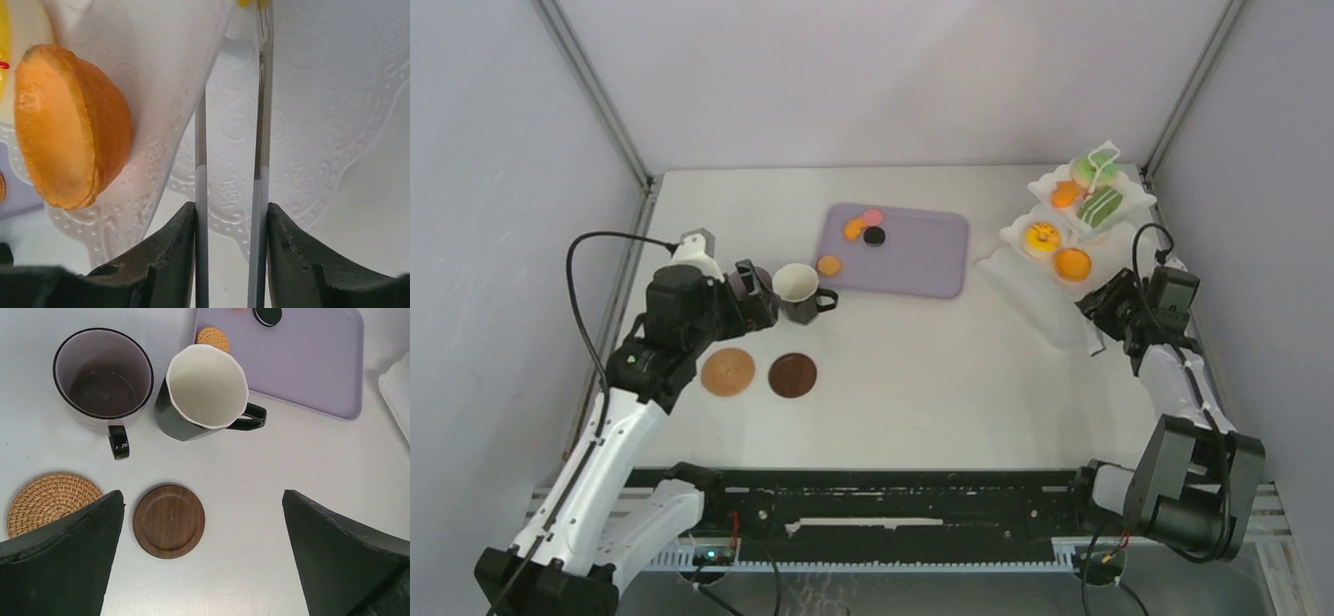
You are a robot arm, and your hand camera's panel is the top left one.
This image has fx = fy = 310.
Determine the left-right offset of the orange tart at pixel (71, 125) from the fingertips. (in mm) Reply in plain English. 58 millimeters left to line up with the orange tart at pixel (71, 125).
